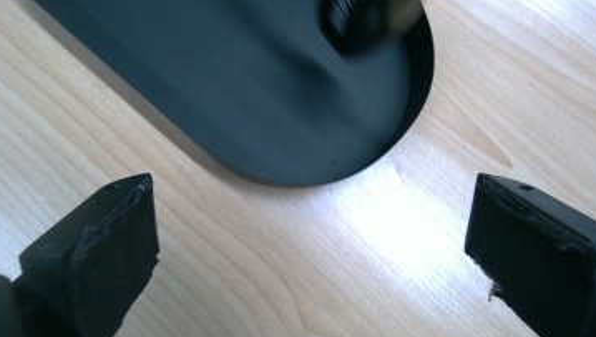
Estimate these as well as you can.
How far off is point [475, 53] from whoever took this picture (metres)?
Looks like 0.245 metres.

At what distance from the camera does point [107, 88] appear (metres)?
Estimated at 0.216 metres.

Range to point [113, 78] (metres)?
0.218 metres or so.

